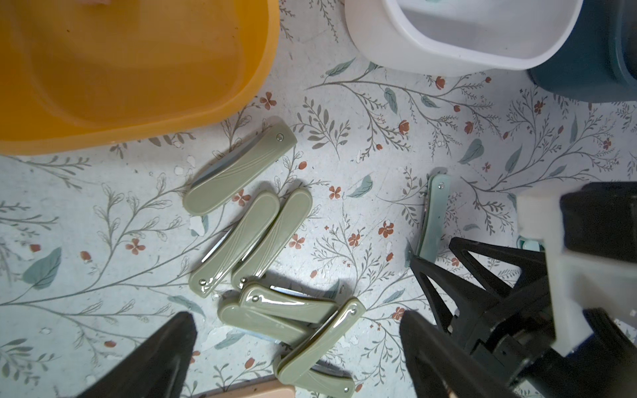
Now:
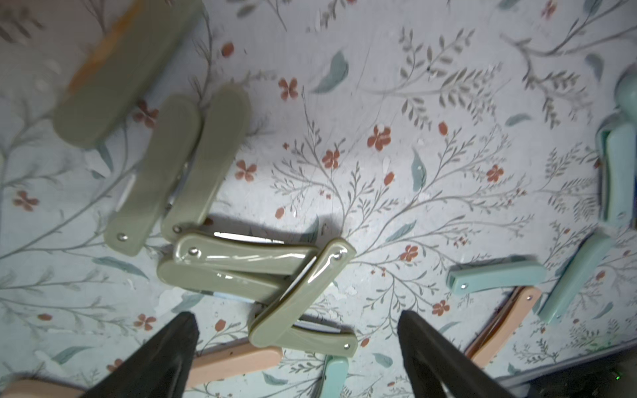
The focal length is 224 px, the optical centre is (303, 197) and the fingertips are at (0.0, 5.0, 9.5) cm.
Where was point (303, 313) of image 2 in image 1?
[321, 356]
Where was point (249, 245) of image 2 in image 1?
[293, 298]
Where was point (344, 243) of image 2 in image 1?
[358, 302]
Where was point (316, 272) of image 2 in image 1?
[337, 323]
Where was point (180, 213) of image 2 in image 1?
[250, 268]
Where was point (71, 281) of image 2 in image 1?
[144, 313]
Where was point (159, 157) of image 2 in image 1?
[246, 228]
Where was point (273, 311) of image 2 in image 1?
[300, 353]
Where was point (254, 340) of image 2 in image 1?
[282, 378]
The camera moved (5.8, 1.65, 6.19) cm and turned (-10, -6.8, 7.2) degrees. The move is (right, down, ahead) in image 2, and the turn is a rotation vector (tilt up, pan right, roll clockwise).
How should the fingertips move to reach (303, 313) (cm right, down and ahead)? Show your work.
Match in image 1: (321, 356)
Lens distortion: small
With the camera's turn undone = (321, 356) rotated by (10, 6.8, -7.2) degrees = (361, 301)
Disparity in x = 361 - 303 = 58 px
Pixels from centre = 361 - 303 = 58 px
Depth = (focal length × move right - pixels from centre × move ahead) / disparity = (224 × 5.8 - 58 × 6.19) / 58 = (1299.2 - 359.02) / 58 = 940.18 / 58 = 16.2 cm
Right of the camera ≈ 0.0 cm
Down from the camera ≈ 7.9 cm
From the fingertips = (right, down, depth) - fingertips = (0.0, 7.9, 16.2) - (0.0, 5.0, 9.5) = (0.0, 2.9, 6.7) cm
Would the fingertips close on that exact spot? no
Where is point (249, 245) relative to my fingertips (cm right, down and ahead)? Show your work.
Match in image 1: (293, 298)
Lens distortion: small
With the camera's turn undone = (293, 298) rotated by (10, 6.8, -7.2) degrees = (329, 253)
Disparity in x = 329 - 249 = 80 px
Pixels from centre = 329 - 303 = 26 px
Depth = (focal length × move right - pixels from centre × move ahead) / disparity = (224 × 5.8 - 26 × 6.19) / 80 = (1299.2 - 160.94) / 80 = 1138.26 / 80 = 14.2 cm
Right of the camera = (x - centre x) × depth / focal length = (249 - 303) × 14.2 / 224 = -3.4 cm
Down from the camera = (y - centre y) × depth / focal length = (245 - 197) × 14.2 / 224 = 3.0 cm
From the fingertips = (right, down, depth) - fingertips = (-3.4, 3.0, 14.2) - (0.0, 5.0, 9.5) = (-3.4, -2.0, 4.7) cm
Would the fingertips close on that exact spot? no
